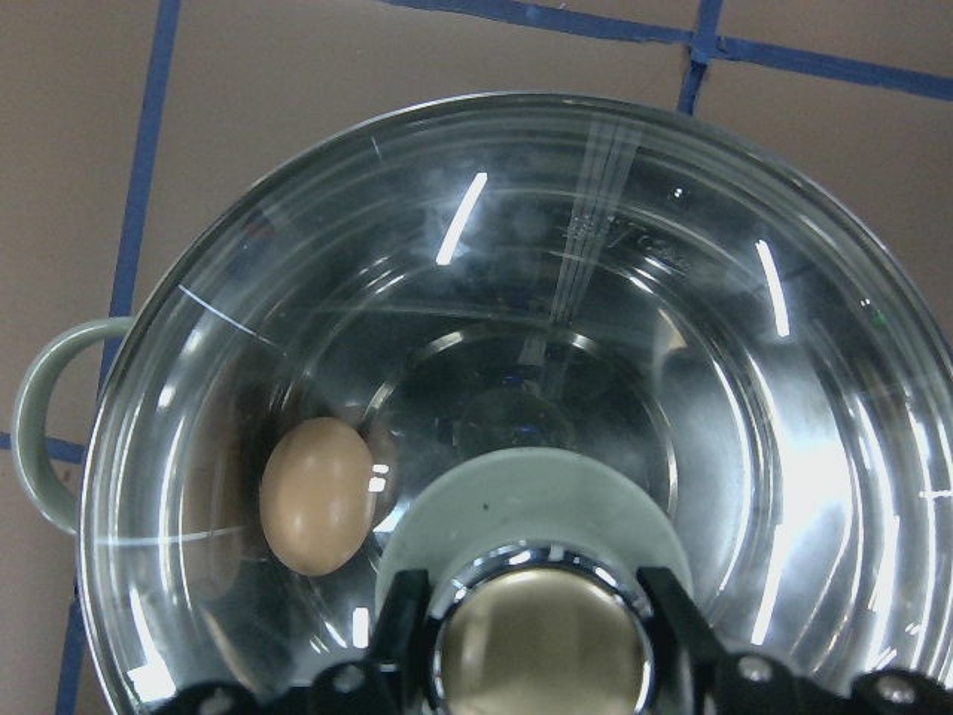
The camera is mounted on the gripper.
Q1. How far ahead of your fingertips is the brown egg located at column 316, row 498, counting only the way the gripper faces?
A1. About 90 mm along the axis.

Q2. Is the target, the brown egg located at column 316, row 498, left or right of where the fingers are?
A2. Should be left.

